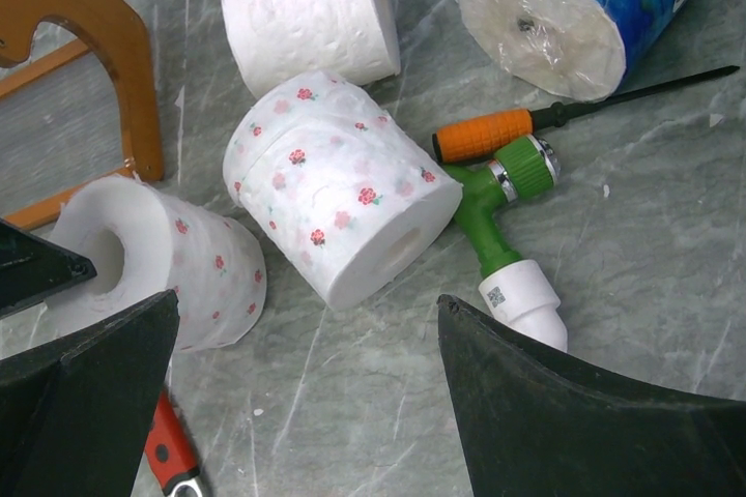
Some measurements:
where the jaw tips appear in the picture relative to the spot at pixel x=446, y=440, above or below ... above
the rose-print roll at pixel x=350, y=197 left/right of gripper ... right
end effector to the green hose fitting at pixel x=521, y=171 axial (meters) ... 0.13
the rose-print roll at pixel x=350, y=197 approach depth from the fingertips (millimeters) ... 94
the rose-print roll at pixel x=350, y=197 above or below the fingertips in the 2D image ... above
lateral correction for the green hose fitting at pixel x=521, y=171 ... right
